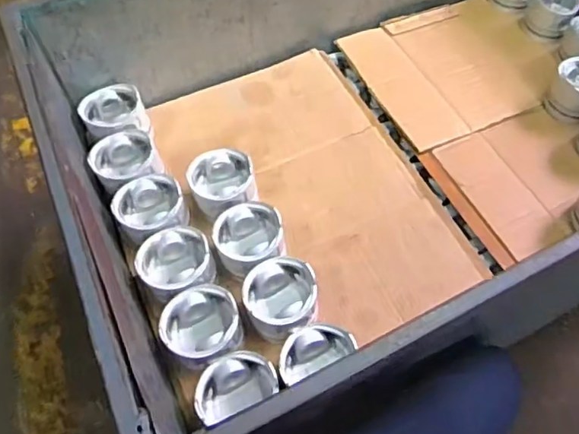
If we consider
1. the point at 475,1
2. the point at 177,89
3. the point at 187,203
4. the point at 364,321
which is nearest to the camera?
the point at 364,321

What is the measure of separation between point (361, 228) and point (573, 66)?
1.764 ft

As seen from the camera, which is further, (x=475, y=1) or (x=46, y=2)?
(x=475, y=1)

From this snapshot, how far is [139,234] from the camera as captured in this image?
0.88 m

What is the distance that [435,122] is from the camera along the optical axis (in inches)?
41.15

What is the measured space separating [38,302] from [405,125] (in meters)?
0.92

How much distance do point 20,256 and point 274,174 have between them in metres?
0.76

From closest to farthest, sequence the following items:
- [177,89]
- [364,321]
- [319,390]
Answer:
1. [319,390]
2. [364,321]
3. [177,89]

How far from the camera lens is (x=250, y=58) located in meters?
1.15

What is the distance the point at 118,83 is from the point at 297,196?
1.297 ft

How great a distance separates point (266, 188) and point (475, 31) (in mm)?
629

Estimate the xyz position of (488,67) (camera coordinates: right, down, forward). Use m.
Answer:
(0.433, -0.326, 1.138)

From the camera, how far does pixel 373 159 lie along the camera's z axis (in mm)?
1012

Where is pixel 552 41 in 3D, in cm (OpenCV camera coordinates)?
(58.1, -38.8, 113.8)

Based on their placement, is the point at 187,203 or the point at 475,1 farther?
the point at 475,1

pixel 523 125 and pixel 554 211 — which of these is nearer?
pixel 554 211

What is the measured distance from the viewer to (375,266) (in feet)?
2.96

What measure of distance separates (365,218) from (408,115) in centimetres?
24.9

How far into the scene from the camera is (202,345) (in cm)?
79.3

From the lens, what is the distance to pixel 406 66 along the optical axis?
113.9 centimetres

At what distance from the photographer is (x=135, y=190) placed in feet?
3.03

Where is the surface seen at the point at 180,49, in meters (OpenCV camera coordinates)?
(-0.203, -0.323, 1.064)

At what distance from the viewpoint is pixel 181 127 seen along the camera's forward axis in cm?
106.6
